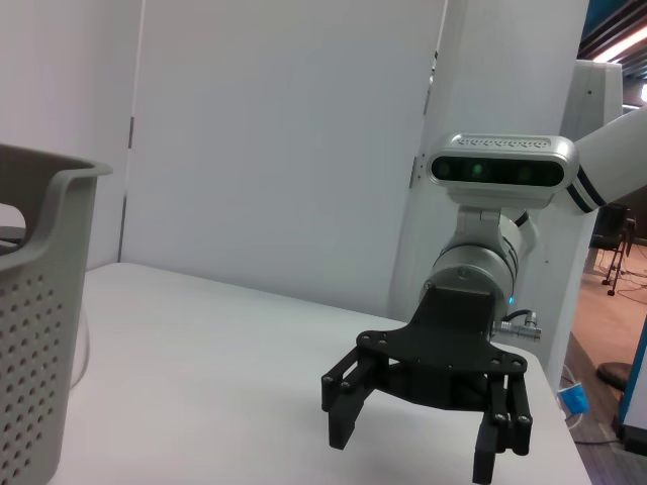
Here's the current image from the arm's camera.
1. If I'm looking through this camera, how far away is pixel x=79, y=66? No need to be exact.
about 728 mm
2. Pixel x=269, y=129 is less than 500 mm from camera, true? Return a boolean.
false
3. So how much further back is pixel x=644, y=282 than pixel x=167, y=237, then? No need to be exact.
about 4606 mm
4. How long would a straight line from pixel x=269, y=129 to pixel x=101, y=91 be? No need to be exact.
about 218 mm
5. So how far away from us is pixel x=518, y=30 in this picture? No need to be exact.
about 809 mm
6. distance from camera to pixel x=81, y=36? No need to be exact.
about 719 mm
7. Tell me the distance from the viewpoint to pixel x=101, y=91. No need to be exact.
about 781 mm
